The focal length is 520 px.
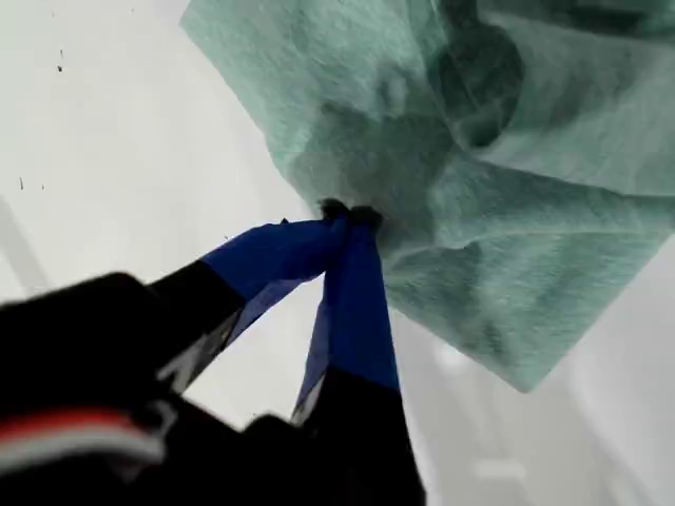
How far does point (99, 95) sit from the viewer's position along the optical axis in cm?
23.5

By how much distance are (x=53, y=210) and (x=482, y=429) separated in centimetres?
23.8

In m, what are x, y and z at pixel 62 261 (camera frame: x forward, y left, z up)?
(0.288, 0.150, -0.005)

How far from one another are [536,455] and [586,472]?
16 mm

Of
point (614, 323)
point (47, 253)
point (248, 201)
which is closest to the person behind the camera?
point (614, 323)

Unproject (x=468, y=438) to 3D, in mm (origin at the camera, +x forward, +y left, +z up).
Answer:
(197, -51, -70)

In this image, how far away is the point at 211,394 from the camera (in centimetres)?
26.6

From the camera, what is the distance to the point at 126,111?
0.757ft

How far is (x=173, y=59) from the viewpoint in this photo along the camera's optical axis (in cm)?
21.1

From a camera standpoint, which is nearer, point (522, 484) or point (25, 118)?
point (522, 484)

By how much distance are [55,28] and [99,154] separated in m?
0.058

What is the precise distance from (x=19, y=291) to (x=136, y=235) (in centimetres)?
12.1

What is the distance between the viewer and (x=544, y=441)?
0.600ft

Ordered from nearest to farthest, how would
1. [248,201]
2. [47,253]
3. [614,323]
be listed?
[614,323], [248,201], [47,253]

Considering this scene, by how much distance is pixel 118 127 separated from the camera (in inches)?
9.29

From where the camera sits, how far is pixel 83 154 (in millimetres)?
252

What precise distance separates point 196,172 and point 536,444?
0.171 metres

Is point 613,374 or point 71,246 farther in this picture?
point 71,246

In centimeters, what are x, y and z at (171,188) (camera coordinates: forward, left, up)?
(23.3, 7.3, 2.9)

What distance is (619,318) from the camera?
0.161 m

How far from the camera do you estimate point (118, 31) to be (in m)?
0.219

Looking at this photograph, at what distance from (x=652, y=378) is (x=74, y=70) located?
26.0 centimetres

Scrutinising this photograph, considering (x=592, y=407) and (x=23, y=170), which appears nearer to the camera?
(x=592, y=407)
